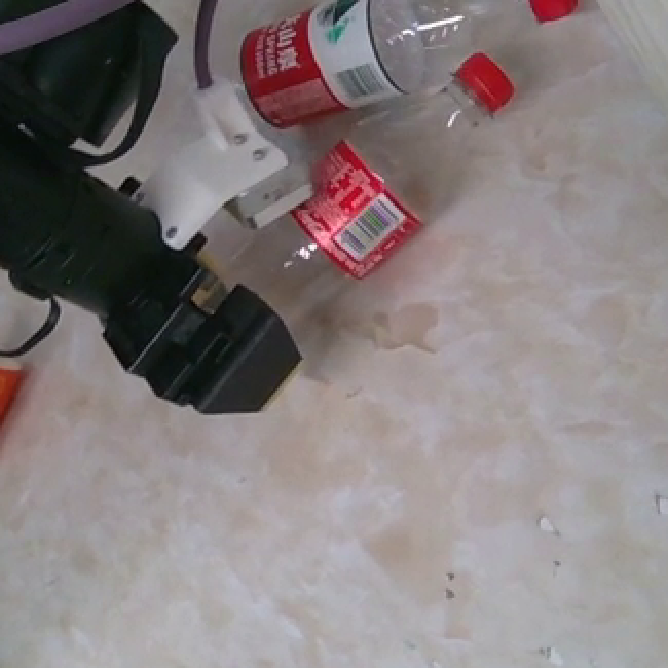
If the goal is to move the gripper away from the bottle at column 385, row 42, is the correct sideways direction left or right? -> left
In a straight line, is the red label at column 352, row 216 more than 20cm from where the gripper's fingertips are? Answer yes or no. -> yes
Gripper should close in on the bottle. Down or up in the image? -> up
